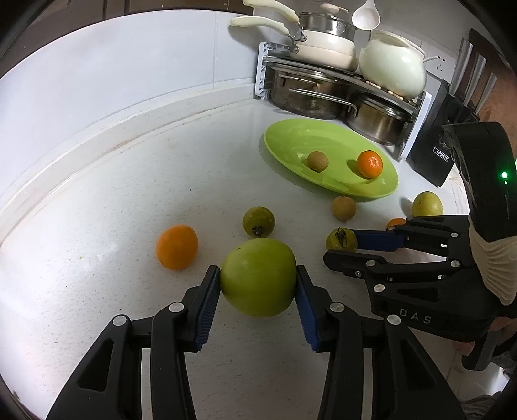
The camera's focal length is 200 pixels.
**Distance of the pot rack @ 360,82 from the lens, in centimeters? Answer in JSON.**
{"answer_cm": 28.1}

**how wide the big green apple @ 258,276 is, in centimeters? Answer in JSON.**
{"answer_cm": 4.2}

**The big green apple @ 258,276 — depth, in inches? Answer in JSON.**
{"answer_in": 3.9}

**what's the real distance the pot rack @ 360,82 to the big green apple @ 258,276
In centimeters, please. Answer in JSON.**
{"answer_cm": 40.4}

